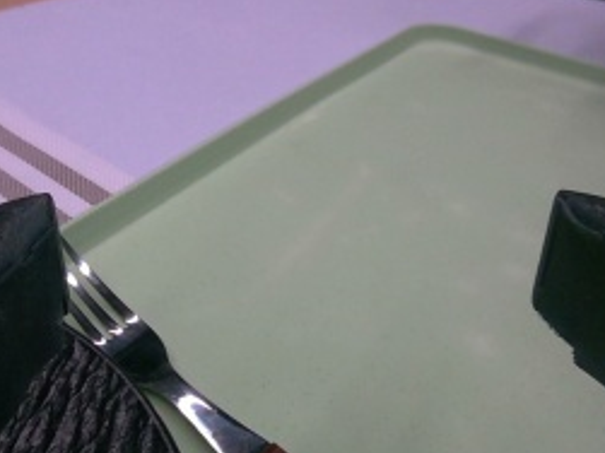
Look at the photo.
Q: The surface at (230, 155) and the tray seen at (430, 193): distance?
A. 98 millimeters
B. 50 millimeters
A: A.
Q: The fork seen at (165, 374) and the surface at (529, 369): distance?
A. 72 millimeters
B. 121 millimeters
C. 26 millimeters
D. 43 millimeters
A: B.
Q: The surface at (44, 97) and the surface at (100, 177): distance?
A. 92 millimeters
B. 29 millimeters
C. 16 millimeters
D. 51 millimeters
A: A.
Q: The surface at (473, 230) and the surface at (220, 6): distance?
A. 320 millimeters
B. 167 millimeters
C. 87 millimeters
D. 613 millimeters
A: A.
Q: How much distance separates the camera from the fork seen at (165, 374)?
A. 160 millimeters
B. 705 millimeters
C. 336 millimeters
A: A.
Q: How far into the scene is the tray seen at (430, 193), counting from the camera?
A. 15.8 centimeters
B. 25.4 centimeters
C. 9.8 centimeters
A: B.
